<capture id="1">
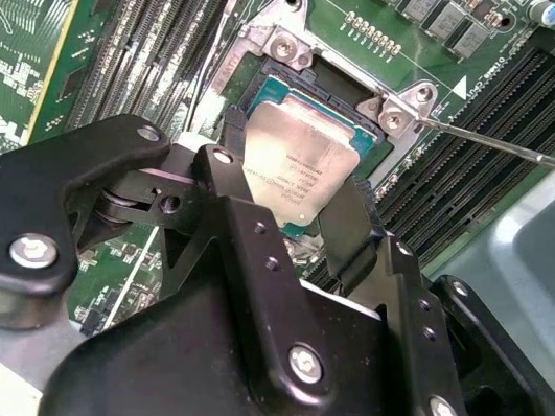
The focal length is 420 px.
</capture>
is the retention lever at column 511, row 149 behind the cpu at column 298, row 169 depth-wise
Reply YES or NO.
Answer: NO.
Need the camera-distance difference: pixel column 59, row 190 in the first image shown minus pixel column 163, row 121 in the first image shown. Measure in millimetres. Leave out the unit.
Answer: -79
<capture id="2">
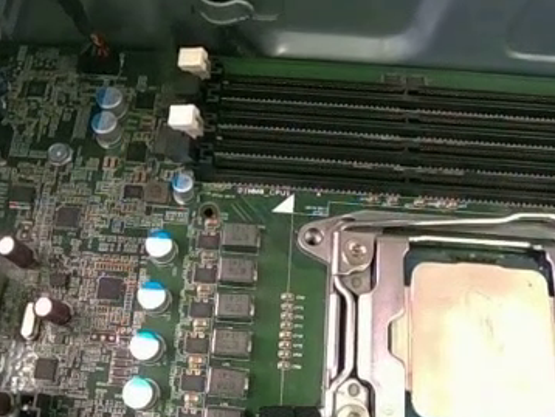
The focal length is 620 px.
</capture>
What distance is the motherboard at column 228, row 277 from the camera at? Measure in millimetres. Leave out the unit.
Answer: 175
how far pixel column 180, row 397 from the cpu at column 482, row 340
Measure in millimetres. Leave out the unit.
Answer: 84
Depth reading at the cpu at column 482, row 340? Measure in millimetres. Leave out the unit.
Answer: 170
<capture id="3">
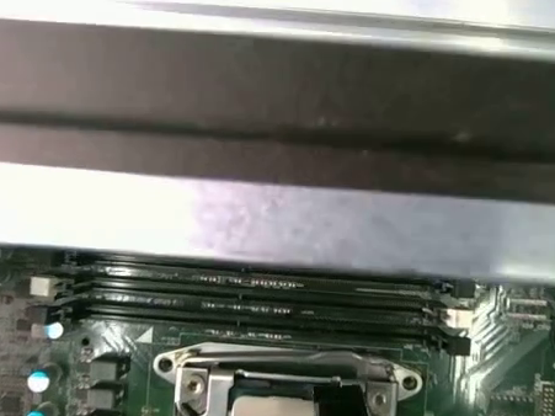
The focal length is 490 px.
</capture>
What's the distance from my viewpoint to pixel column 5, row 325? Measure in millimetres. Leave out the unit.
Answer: 194
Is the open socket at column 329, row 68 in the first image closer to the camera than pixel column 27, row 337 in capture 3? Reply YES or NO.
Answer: YES.
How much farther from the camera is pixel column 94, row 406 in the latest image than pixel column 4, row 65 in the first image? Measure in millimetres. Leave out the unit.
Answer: 42
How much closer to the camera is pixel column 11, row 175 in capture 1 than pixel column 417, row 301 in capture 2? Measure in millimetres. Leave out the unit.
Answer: 104
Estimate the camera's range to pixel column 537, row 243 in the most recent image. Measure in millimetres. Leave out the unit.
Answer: 120
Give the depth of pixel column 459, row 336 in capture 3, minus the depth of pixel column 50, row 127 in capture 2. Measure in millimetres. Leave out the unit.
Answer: -28
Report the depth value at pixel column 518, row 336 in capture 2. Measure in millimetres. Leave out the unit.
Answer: 170
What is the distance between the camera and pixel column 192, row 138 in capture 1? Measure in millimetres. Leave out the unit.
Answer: 122
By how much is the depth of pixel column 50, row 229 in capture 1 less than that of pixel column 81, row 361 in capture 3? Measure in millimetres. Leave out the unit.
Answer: 127
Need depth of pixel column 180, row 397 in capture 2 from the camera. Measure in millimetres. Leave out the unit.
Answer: 170
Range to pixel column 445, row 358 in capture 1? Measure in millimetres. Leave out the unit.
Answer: 83
